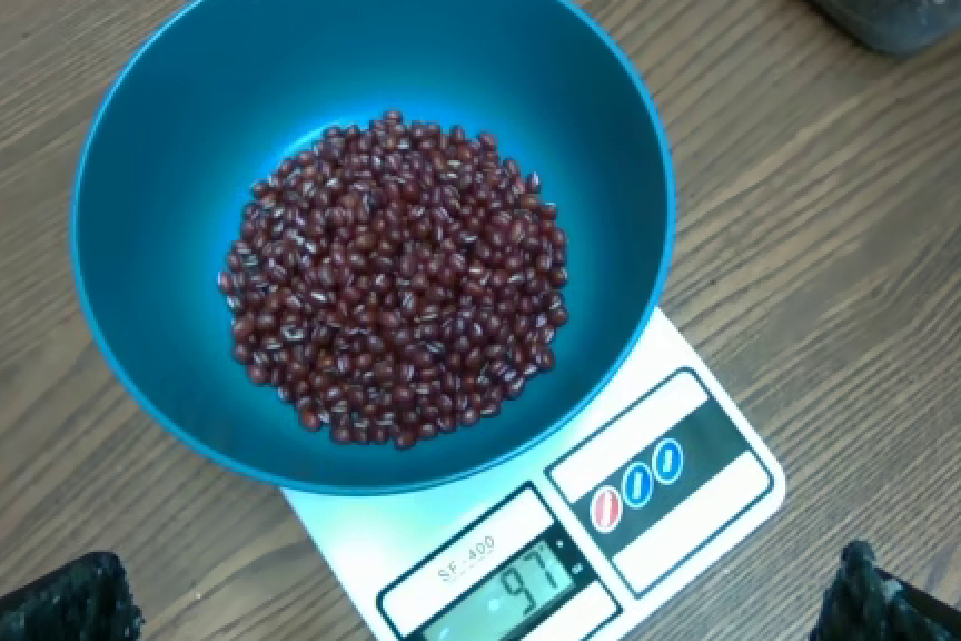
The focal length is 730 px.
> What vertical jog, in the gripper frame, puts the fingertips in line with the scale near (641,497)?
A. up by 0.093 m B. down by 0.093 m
B
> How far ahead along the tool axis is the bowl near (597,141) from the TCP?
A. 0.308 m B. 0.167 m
B
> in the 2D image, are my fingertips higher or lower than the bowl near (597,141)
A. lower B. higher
A
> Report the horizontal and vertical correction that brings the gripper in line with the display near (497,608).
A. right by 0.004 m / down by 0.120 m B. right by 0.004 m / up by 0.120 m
A
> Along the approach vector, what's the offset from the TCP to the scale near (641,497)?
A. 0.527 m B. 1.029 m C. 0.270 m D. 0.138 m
D
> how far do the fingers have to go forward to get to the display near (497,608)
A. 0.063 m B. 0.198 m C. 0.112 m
C
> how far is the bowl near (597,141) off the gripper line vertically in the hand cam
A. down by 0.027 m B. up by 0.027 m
B
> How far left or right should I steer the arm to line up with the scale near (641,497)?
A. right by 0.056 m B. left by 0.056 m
A
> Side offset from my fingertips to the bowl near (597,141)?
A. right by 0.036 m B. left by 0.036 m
A
